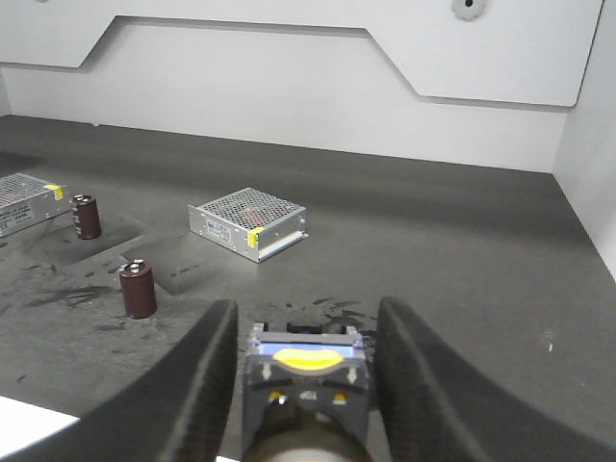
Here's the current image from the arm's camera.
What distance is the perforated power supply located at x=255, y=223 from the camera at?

590 millimetres

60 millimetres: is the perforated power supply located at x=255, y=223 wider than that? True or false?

True

